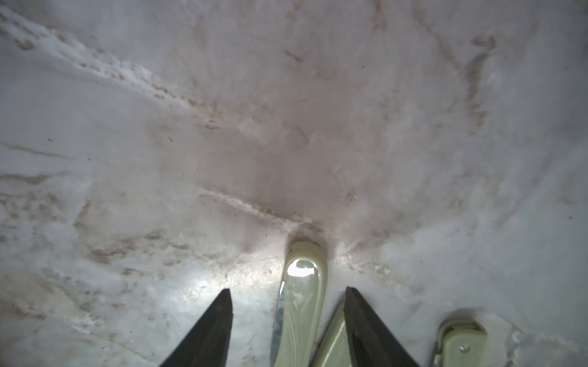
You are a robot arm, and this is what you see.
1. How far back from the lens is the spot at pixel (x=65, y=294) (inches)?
Its depth is about 5 in.
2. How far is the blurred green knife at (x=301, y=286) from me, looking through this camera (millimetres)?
Roughly 103 mm.
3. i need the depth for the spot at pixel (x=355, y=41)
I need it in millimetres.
About 85 mm from the camera.
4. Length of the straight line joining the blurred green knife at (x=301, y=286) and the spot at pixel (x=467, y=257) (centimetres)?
The distance is about 9 cm.
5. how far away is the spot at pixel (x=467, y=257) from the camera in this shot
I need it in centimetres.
About 11 cm from the camera.
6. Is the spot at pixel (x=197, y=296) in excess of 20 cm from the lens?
No
